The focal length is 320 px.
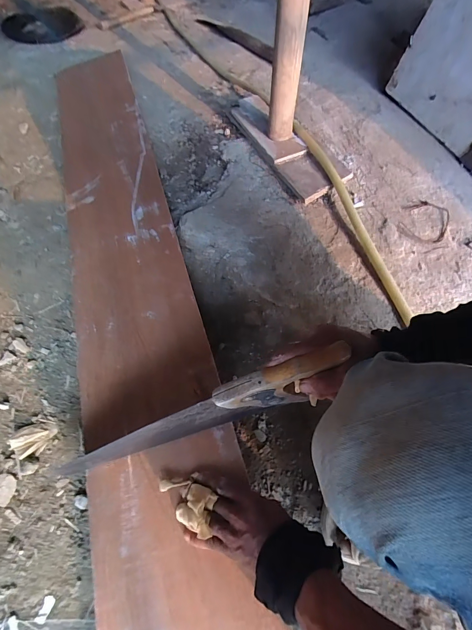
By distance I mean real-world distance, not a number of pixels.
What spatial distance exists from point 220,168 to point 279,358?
668 mm

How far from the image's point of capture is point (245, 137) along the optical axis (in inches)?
35.66

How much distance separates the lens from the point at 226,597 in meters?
0.410

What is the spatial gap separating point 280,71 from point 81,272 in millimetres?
616

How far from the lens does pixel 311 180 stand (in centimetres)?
76.5

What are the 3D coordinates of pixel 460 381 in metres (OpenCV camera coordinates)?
(0.105, 0.031, 0.149)

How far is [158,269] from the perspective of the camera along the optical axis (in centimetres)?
68.3

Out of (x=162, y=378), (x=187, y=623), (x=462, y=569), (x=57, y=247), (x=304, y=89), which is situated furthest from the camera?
(x=304, y=89)

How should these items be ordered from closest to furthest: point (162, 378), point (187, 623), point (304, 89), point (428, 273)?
1. point (187, 623)
2. point (162, 378)
3. point (428, 273)
4. point (304, 89)

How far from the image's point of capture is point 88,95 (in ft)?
3.536

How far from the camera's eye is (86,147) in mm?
937

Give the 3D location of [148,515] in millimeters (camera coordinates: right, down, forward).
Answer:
(-128, 296, 470)

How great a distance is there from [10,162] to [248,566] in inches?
48.62

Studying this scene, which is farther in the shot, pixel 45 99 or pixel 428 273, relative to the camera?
pixel 45 99

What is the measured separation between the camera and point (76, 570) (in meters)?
0.497

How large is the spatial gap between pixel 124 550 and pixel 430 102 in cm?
124.0

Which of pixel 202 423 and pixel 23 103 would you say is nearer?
pixel 202 423

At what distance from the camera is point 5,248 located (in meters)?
0.808

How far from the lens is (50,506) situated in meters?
0.542

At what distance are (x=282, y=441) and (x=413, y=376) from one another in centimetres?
43.6

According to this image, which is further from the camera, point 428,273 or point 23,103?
point 23,103

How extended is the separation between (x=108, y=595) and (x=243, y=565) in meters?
0.199

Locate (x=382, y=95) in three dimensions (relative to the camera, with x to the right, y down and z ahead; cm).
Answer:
(47.4, -70.6, 102.9)
